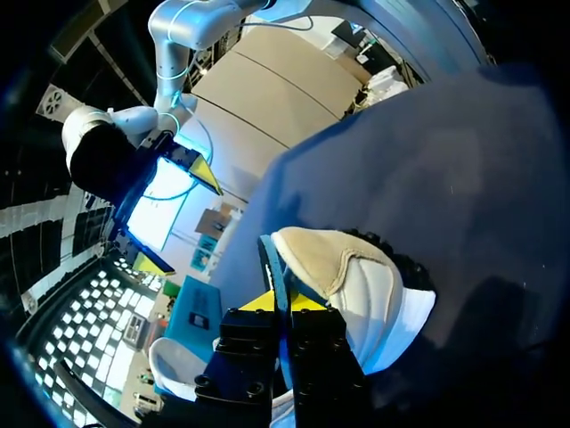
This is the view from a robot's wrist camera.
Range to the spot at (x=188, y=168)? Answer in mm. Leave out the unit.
150

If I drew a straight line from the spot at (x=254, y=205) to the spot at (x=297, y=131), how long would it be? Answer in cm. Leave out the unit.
168.7

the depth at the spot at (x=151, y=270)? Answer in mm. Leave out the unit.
134

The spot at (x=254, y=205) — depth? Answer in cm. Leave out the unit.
82.2

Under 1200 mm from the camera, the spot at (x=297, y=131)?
No.

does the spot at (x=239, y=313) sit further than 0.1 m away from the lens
No.

